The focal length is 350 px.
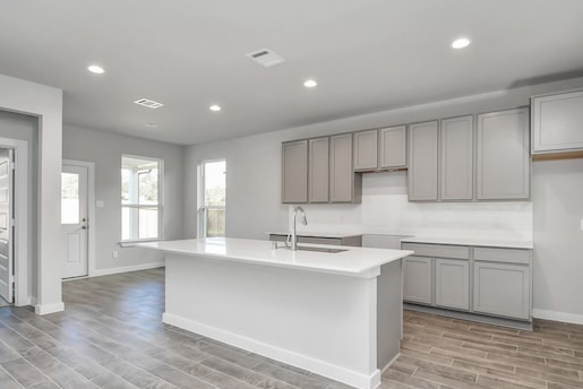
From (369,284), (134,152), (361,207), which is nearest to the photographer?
(369,284)

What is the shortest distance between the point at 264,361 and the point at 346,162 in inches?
121

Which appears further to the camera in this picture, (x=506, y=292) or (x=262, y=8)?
(x=506, y=292)

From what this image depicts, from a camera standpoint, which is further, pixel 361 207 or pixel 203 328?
pixel 361 207

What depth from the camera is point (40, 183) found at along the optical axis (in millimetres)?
4124

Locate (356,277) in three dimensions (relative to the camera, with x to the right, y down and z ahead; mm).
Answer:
(448, 578, 2362)

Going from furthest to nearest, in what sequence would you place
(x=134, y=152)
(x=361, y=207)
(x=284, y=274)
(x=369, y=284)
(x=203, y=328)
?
1. (x=134, y=152)
2. (x=361, y=207)
3. (x=203, y=328)
4. (x=284, y=274)
5. (x=369, y=284)

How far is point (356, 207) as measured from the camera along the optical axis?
205 inches

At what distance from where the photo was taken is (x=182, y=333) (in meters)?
3.37

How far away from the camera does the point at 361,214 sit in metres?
5.12

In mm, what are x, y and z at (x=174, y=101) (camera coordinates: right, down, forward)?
(-1511, -1205, 4603)

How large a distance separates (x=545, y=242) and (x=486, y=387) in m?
2.22

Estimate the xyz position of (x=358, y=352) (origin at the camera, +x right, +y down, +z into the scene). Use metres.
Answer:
(0.46, 1.10, 2.34)

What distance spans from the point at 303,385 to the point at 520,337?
89.0 inches

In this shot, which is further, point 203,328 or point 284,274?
point 203,328

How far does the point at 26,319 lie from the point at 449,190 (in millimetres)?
5023

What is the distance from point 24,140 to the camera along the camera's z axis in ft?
14.4

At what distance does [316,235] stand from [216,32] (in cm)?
299

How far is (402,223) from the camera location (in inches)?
185

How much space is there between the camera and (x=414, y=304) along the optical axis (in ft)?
13.4

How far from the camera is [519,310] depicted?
339 cm

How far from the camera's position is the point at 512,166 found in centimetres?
369

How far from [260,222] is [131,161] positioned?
291 cm
